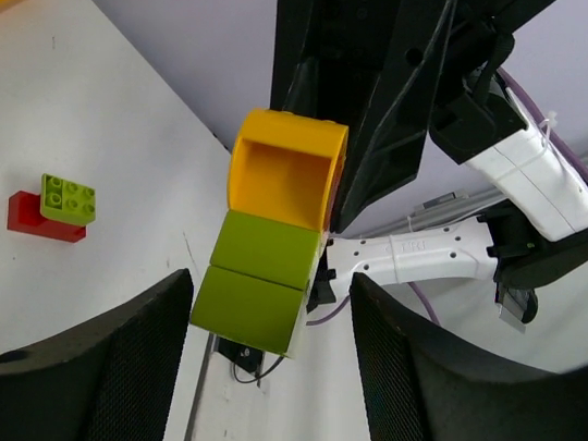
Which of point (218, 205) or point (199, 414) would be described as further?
point (218, 205)

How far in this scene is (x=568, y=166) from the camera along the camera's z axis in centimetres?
40.0

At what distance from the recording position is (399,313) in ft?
0.349

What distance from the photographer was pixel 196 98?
2.293 ft

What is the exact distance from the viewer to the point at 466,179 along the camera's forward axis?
0.818 meters

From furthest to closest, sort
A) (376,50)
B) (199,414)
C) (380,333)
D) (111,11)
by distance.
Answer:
(111,11) → (199,414) → (376,50) → (380,333)

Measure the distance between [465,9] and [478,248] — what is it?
299 millimetres

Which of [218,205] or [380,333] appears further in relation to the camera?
[218,205]

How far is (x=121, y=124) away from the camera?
1.741 feet

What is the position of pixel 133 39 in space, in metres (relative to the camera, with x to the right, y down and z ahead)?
(-0.237, -0.267, 0.625)

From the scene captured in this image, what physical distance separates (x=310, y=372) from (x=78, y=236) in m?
0.454

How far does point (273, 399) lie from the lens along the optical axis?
0.602 m

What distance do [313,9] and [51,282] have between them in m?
0.336

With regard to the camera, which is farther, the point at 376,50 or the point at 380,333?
the point at 376,50

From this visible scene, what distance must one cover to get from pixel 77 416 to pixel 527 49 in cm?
72.0

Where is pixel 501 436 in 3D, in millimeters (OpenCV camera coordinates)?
(27, 28, 54)

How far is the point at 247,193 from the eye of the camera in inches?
5.47

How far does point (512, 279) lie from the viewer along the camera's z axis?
1.607ft

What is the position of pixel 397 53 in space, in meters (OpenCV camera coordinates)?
(0.043, -0.068, 0.176)

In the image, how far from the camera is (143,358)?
102 mm

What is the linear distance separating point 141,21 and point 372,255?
0.463 m

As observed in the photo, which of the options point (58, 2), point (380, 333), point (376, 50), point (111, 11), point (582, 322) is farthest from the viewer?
point (582, 322)

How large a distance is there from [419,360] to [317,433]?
2.192 feet
